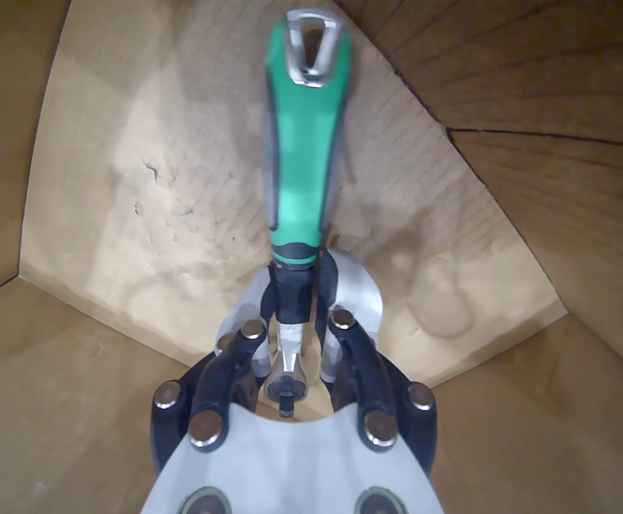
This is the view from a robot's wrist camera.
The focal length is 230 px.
Comparing the spot at (x=398, y=329) with the spot at (x=289, y=303), the nearer to the camera is the spot at (x=289, y=303).
Comparing the spot at (x=179, y=124) with the spot at (x=543, y=198), the object at greater depth is the spot at (x=179, y=124).
The spot at (x=318, y=159) sits 0.087 m from the camera.
Measured point to point, the spot at (x=289, y=303) and the spot at (x=224, y=224) are 0.054 m apart.
The range from the camera to the spot at (x=224, y=224) is 0.122 m.
